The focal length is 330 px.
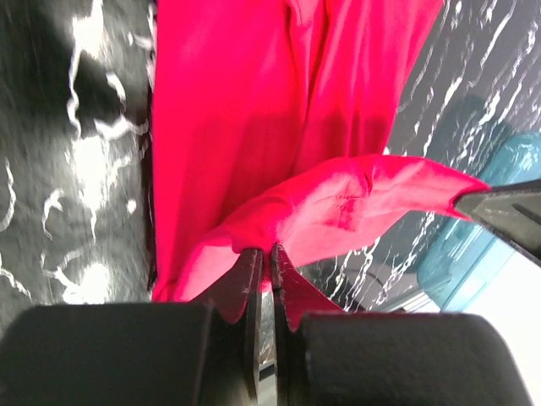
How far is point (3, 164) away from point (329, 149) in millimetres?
192

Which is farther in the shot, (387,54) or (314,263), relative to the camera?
(314,263)

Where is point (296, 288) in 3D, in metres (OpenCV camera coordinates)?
(0.007, 0.023, 0.091)

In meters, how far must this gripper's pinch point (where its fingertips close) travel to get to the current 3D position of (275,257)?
0.028

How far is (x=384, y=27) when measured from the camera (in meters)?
0.224

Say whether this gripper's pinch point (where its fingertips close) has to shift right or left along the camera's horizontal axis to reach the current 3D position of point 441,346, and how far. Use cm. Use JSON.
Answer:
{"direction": "right", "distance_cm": 1.8}

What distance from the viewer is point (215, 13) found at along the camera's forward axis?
0.516 feet

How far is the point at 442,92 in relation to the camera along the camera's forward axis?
324mm

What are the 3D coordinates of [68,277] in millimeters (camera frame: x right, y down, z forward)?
(-119, 42, 191)

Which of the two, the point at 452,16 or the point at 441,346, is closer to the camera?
the point at 441,346

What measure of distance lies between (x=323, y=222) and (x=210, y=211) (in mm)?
71

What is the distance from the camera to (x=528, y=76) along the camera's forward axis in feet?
1.400

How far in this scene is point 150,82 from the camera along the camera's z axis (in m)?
0.160

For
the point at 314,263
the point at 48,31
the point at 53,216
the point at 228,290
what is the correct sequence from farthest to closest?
the point at 314,263, the point at 53,216, the point at 48,31, the point at 228,290

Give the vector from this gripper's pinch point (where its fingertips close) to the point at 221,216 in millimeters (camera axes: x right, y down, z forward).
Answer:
(-31, -13, 65)

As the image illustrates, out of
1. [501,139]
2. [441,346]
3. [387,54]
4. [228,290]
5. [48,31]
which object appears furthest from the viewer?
[501,139]

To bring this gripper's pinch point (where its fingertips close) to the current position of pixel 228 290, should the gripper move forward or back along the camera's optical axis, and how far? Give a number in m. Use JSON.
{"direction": "back", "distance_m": 0.061}

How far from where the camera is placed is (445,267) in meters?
0.578

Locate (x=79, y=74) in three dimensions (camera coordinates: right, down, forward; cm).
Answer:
(-8.4, -5.7, 14.2)

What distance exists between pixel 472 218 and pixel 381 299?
1.202 feet

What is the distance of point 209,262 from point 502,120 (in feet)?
1.575

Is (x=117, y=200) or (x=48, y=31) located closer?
(x=48, y=31)

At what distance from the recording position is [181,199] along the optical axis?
198 mm

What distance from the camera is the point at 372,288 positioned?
0.509 m

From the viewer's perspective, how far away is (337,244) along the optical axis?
0.226 m

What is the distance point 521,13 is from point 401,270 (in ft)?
1.221

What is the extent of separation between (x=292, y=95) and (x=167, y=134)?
0.268ft
